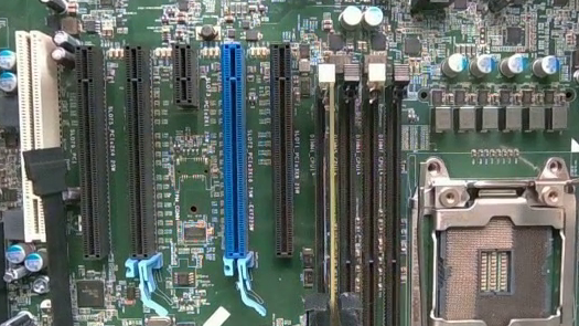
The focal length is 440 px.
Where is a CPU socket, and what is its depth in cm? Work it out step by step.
Location: (493, 242)
Edges: (411, 267), (575, 267)
Apparent size = 575 − 411 = 164 px
Actual size ≈ 7.6 cm
Distance from the camera = focal length × actual size / apparent size = 440 × 7.6 / 164 = 20.4 cm
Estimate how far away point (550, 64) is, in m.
0.188
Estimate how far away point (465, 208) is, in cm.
19.4
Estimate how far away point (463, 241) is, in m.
0.196
